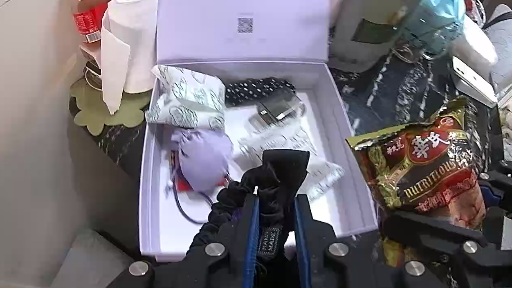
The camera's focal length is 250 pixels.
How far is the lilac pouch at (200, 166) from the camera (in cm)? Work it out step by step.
True span ~ 7.6 cm
Endpoints: (198, 193), (203, 129)
Span in the image = sqrt((203 - 198)**2 + (193 - 129)**2) = 64 px
Distance from the camera = focal length * true span / span in the image = 250 * 7.6 / 64 = 29.7 cm
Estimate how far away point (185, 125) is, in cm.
29.0
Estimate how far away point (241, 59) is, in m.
0.342
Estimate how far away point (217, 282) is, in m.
0.065
